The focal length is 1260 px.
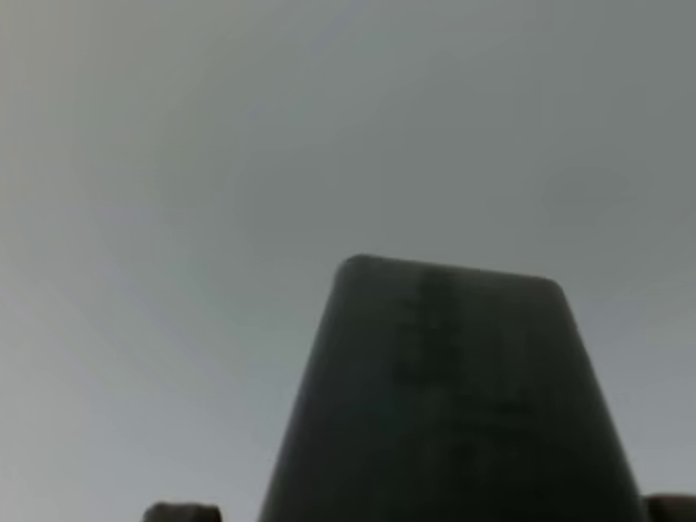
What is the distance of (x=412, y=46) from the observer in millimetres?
216

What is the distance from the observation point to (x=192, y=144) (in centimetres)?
22.0

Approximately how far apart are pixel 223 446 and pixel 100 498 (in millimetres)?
25

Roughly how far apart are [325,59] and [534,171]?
0.04 metres

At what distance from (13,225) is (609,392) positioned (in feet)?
0.36

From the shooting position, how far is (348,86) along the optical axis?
21.8 cm

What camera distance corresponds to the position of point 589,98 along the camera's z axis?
0.22 meters

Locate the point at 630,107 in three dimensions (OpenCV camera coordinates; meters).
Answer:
(0.049, -0.027, 0.217)

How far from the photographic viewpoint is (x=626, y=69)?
8.50 inches

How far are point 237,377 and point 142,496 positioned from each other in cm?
2.9

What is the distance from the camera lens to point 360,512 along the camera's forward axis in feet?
0.34

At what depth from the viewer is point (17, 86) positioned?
218mm

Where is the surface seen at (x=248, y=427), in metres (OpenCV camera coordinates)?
(-0.018, 0.030, 0.232)

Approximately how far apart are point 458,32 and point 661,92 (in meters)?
0.04

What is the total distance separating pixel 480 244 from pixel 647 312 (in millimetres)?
33

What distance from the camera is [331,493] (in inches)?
4.24

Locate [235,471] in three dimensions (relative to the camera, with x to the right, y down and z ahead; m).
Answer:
(-0.021, 0.039, 0.234)

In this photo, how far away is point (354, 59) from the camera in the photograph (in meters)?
0.22
